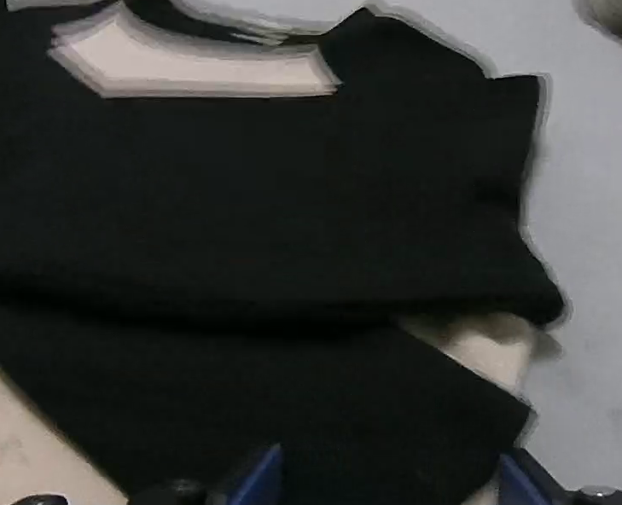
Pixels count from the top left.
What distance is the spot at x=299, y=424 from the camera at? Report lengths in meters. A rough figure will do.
Close to 0.16 m.
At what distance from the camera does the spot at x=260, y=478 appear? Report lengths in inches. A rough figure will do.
I'd estimate 4 in.
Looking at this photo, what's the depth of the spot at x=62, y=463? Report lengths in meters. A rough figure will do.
The spot at x=62, y=463 sits about 0.15 m away.
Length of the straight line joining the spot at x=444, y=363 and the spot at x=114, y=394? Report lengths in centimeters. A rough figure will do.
I get 9 cm.
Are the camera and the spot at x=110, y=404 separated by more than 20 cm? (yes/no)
No.
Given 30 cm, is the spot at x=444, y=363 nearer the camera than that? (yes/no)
Yes.
